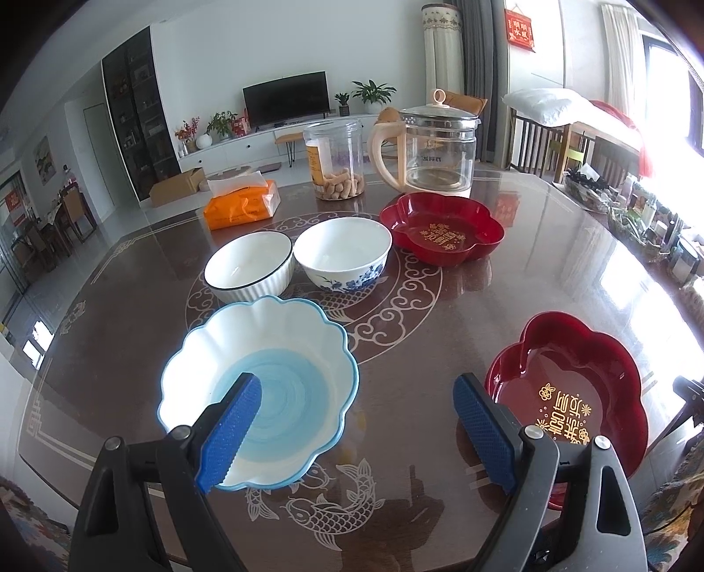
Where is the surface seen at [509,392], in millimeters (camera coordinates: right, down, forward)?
(132, 78, 198)

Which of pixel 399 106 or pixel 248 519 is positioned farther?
pixel 399 106

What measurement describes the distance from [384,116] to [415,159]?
183.9 cm

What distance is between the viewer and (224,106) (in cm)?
204.8

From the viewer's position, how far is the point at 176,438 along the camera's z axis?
0.213 feet

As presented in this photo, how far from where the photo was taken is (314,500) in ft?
0.55

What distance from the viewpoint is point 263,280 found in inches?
10.31

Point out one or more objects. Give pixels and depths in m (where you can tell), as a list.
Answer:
- ribbed white bowl (249, 269): 0.332 m
- blue-flowered bowl (343, 255): 0.342 m
- glass kettle (436, 150)
- red flower-shaped plate (572, 387): 0.186 m
- orange tissue pack (242, 205): 0.465 m
- clear snack jar (337, 161)

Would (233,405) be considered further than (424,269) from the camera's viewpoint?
No

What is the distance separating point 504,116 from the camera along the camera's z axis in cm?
170.4

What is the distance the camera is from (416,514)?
154mm

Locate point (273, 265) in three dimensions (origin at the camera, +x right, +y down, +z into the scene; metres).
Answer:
(-0.105, -0.047, 0.329)

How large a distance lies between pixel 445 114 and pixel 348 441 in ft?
1.58

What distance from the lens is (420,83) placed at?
6.926 ft

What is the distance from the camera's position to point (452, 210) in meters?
0.42

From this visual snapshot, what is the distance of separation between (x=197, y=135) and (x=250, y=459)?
3.29 m

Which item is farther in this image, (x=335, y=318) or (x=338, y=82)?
(x=338, y=82)

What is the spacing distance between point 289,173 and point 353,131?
2.10m
